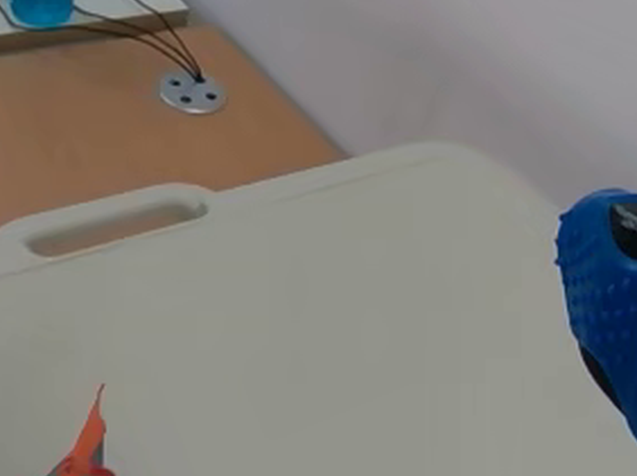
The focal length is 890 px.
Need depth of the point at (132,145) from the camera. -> 863 millimeters.
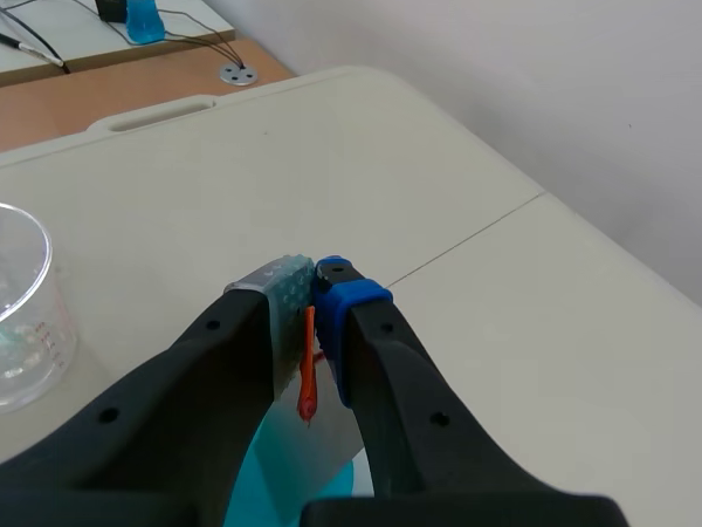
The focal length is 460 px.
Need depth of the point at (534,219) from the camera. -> 421 millimeters.
